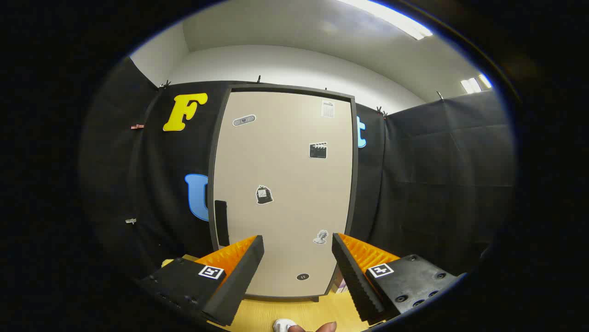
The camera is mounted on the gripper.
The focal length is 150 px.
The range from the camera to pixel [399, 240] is 78.4 cm.
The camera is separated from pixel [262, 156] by 35.5 cm.
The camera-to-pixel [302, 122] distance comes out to 36.7 cm.
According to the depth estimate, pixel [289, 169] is 36.0 cm from the camera.
